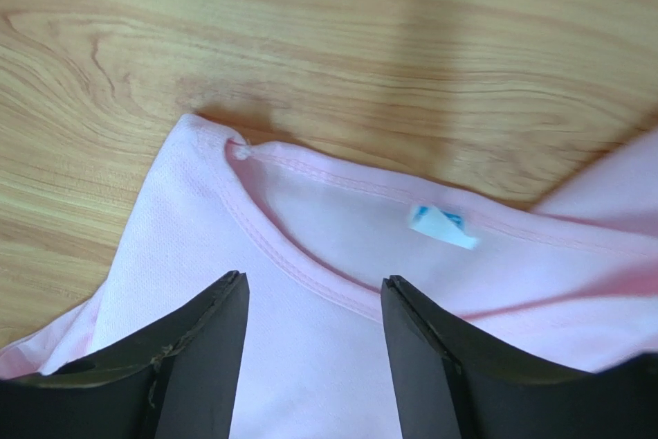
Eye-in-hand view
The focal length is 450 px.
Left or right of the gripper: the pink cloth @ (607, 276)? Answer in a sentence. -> To bring the tool in line with the pink cloth, nudge it right.
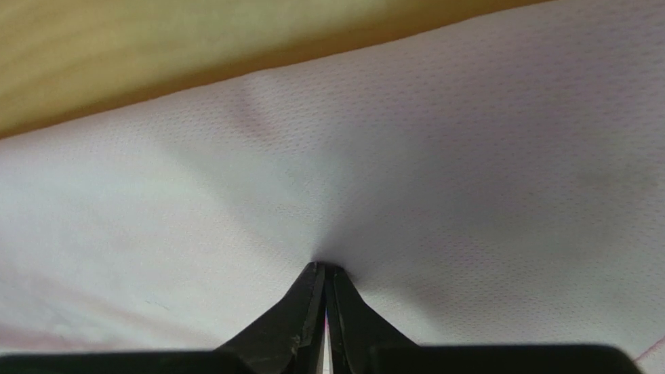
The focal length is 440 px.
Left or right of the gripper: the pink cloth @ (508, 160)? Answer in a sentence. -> To bring the tool in line with the pink cloth @ (508, 160), nudge it right.
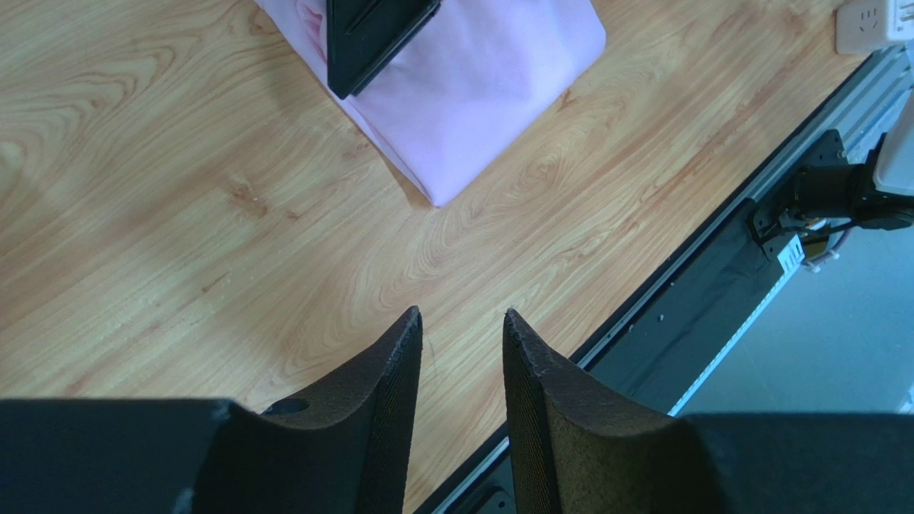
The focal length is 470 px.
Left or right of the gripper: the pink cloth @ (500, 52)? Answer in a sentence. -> To bring the tool in line with the pink cloth, nudge it right.
